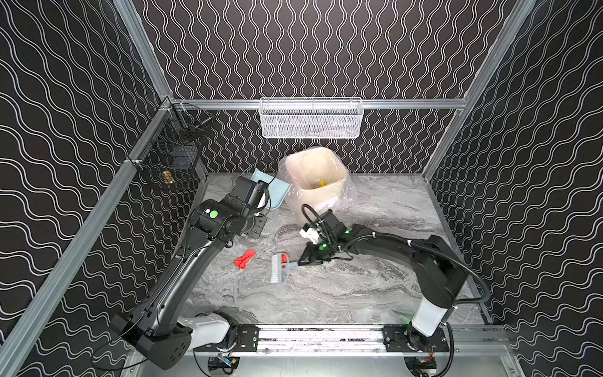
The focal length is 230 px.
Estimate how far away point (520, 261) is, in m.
0.71
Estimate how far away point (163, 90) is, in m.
0.89
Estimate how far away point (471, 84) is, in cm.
90.1
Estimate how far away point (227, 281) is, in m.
0.89
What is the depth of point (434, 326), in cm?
60.0
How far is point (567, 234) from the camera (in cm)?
57.5
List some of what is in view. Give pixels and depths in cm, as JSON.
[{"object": "black wire side basket", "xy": [171, 154], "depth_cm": 93.2}, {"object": "brass object in basket", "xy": [167, 176], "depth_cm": 83.2}]
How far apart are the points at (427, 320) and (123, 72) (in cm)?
111.7
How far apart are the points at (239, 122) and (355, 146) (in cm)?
55.6
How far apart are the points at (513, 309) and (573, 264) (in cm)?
25.6
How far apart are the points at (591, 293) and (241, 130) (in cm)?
120.9
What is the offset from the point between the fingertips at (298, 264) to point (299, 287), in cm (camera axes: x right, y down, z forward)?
0.4, 9.7, 3.4
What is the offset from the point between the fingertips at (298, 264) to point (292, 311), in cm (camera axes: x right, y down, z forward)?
-2.1, 16.1, -1.3
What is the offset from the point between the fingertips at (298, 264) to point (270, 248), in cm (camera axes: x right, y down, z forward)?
-12.0, -2.9, 13.9
